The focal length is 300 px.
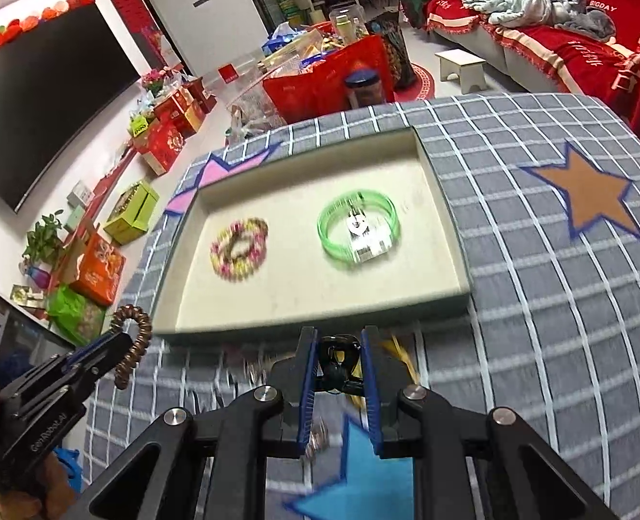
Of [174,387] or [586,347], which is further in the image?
[174,387]

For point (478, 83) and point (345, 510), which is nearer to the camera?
point (345, 510)

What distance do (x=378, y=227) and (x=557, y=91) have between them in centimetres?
109.4

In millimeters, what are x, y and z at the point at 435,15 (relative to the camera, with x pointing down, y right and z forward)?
(-1815, 812, 1514)

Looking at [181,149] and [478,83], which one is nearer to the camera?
[478,83]

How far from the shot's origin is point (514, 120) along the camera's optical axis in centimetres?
30.1

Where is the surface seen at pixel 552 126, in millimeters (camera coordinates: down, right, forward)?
(-179, 303, 273)

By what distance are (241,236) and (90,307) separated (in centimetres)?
144.7

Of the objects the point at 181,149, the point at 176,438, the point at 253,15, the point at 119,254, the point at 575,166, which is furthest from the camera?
the point at 253,15

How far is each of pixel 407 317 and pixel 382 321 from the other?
0.018m

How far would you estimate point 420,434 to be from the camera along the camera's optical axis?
0.214 ft

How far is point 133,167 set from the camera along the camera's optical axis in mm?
1829

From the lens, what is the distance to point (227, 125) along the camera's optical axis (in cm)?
212.6

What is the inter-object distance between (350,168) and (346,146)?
0.026 m

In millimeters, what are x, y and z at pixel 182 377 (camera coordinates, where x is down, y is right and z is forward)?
(113, -135, 252)

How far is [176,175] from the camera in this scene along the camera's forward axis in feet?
6.194

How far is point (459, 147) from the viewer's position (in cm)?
30.4

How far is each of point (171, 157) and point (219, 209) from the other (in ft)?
6.864

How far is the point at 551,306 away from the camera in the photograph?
0.174 meters

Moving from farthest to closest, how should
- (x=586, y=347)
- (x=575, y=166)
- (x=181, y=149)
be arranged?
(x=181, y=149) → (x=575, y=166) → (x=586, y=347)

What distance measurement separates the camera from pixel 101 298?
49.94 inches

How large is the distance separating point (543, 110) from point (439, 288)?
0.334 meters

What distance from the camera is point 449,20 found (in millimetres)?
1343
